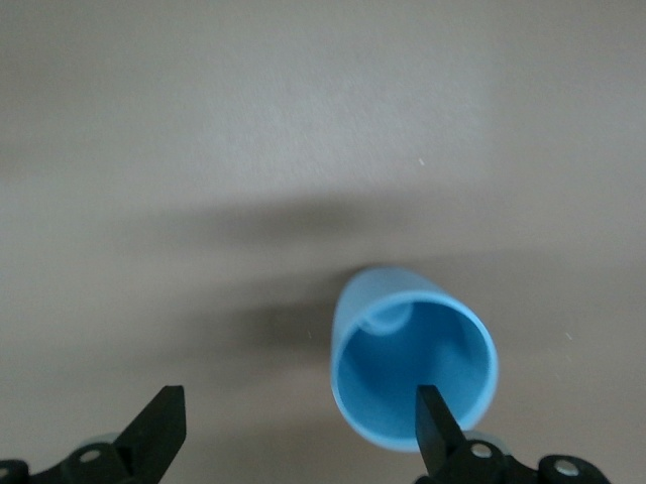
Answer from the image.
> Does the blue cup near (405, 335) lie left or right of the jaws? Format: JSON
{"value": "right"}
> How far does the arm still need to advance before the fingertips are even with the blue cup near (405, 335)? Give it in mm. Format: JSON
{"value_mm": 119}
